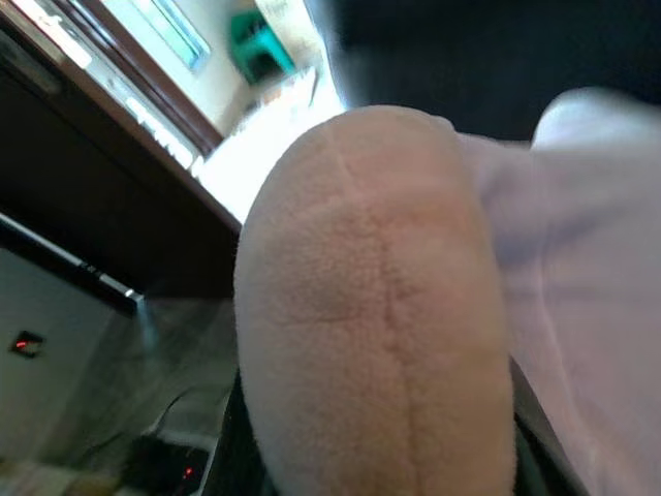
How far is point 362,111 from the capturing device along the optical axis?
6.9 centimetres

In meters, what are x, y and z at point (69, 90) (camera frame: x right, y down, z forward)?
(-0.493, -0.286, 0.757)

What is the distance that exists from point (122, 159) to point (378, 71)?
66.1 centimetres

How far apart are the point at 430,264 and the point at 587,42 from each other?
39.8cm

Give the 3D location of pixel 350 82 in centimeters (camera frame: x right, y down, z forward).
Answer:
(1.6, -18.4, 46.6)

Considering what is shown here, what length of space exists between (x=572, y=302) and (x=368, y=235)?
67mm

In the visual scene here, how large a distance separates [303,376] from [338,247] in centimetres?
1.9

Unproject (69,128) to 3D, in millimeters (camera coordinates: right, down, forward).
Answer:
(-543, -237, 834)

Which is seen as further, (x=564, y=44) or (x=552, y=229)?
(x=564, y=44)

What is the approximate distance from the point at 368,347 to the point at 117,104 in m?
0.898

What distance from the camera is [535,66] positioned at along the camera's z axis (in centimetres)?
37.4

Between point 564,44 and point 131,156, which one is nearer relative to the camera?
point 564,44

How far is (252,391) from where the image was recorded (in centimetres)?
6.3

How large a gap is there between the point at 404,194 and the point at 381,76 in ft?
1.373

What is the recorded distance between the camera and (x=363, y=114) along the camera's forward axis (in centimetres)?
6.8

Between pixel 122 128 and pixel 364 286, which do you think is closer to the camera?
pixel 364 286

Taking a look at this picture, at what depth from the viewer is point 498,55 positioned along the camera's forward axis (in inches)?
15.05

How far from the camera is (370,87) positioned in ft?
1.484

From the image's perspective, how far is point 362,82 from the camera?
0.456 metres

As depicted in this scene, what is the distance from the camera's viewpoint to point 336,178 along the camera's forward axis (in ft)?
0.200

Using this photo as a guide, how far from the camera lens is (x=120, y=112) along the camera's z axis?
0.796 meters

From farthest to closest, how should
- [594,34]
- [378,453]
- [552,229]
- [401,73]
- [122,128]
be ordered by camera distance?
[122,128]
[401,73]
[594,34]
[552,229]
[378,453]

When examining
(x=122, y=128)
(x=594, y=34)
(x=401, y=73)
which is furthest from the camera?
(x=122, y=128)
